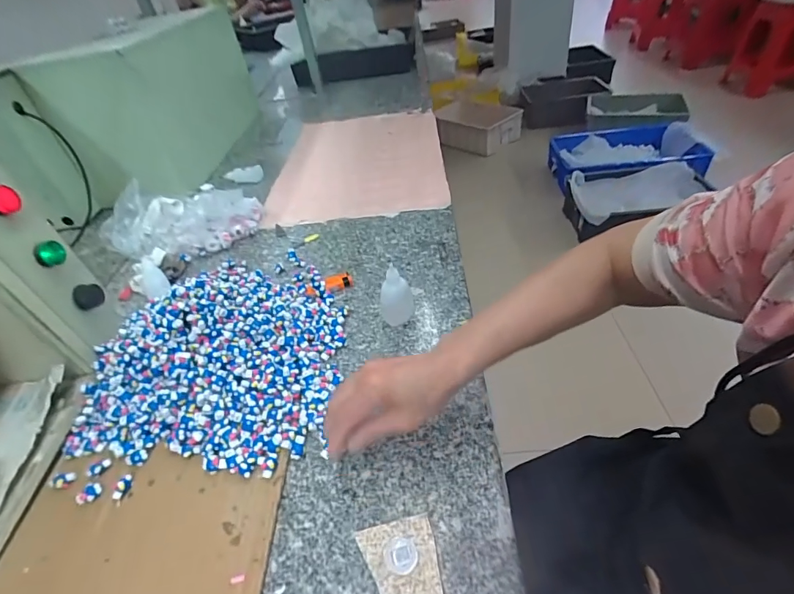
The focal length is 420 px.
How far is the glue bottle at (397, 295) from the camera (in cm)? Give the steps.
Edge pixels: (392, 264), (392, 326)
Real span ≈ 8.0 cm
Span in pixels = 326 - 264 = 62 px
Depth = focal length × real span / span in pixels = 420 × 8.0 / 62 = 54.2 cm
